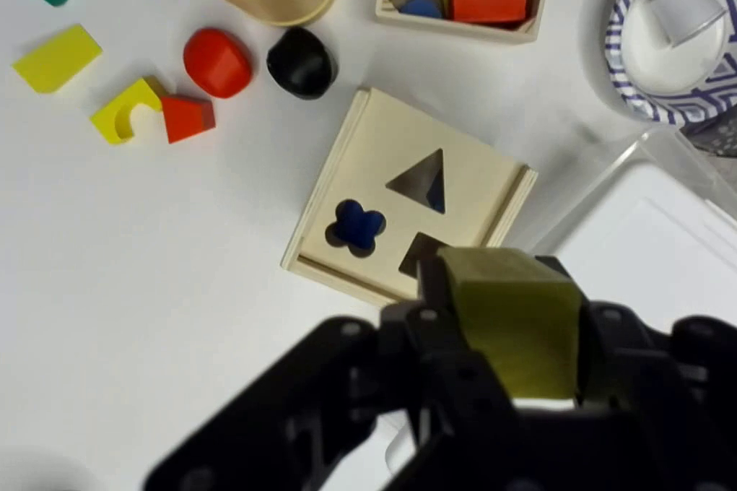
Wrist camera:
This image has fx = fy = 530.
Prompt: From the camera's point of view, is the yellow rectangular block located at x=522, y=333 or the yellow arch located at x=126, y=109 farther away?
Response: the yellow arch

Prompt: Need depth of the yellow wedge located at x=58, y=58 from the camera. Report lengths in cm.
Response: 45.5 cm

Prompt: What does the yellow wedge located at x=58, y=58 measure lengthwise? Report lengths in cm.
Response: 6.7 cm

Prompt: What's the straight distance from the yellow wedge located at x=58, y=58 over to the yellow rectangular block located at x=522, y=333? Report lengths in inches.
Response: 19.1 in

